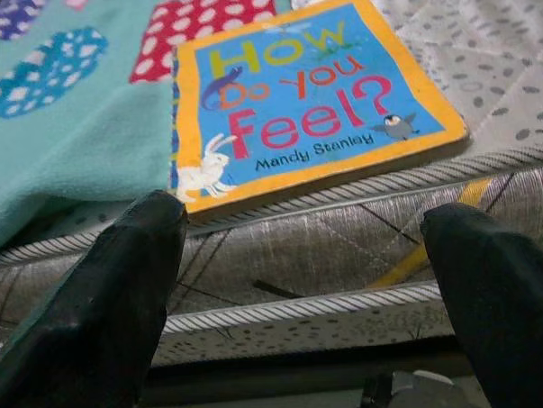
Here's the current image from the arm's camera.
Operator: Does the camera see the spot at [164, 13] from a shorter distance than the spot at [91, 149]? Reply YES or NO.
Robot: NO
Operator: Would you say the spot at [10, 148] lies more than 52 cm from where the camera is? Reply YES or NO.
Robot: NO
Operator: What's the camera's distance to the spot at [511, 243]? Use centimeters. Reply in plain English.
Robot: The spot at [511, 243] appears at a camera distance of 6.9 cm.
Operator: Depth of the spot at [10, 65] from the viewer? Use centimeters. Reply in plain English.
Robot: The distance between the lens and the spot at [10, 65] is 42.7 cm.
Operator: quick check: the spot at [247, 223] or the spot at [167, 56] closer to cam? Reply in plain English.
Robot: Of the spot at [167, 56] and the spot at [247, 223], the one nearer the lens is the spot at [247, 223].
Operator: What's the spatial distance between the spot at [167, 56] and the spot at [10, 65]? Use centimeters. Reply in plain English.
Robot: The spot at [167, 56] and the spot at [10, 65] are 22.8 cm apart.
